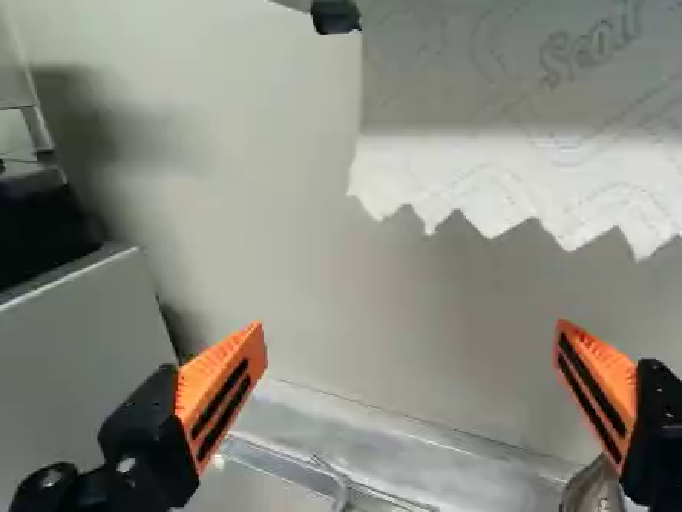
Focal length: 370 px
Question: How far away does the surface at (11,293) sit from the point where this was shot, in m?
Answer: 0.367

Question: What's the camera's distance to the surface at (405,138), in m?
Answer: 0.130

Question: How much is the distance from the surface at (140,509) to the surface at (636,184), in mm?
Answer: 165

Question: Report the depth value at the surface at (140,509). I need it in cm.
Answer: 10.5

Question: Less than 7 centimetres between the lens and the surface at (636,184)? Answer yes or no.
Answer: no

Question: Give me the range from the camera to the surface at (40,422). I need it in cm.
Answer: 39.0

